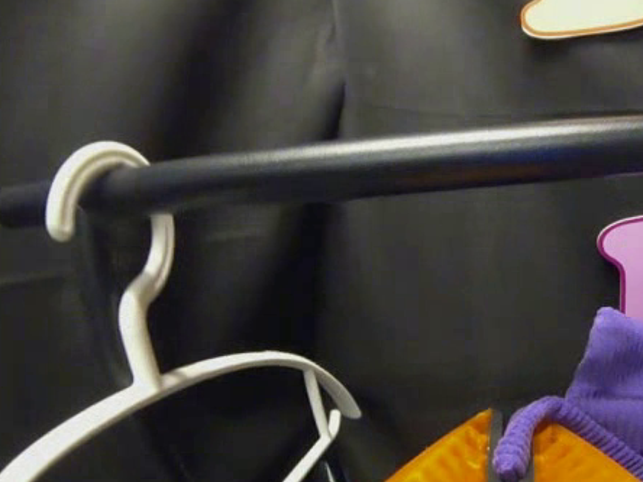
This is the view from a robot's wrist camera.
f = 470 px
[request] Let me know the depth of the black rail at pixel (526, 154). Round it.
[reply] 10 cm
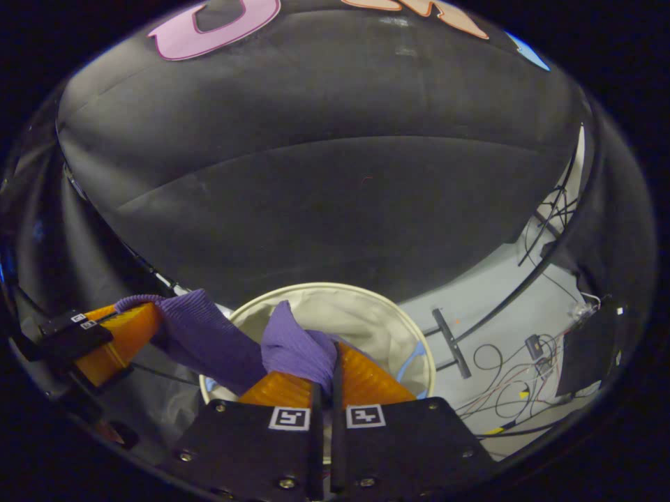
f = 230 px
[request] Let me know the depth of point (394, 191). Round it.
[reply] 42 cm
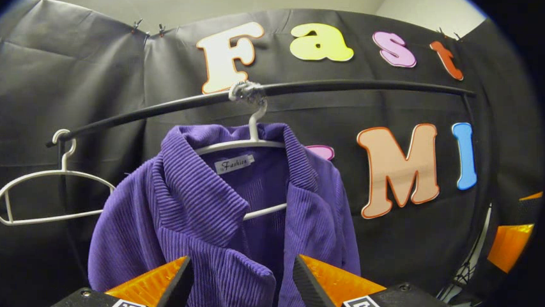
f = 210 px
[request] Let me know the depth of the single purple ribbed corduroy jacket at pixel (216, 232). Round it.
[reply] 14 cm
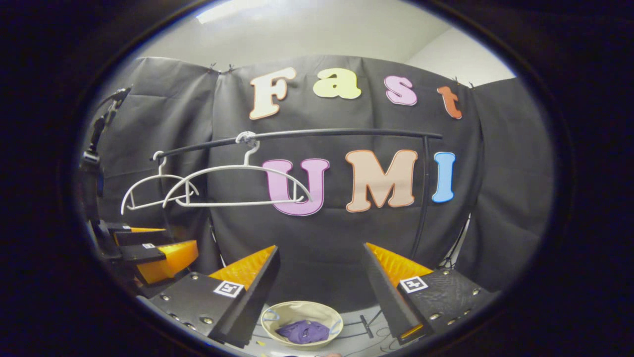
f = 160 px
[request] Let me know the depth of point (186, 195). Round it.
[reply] 24 cm
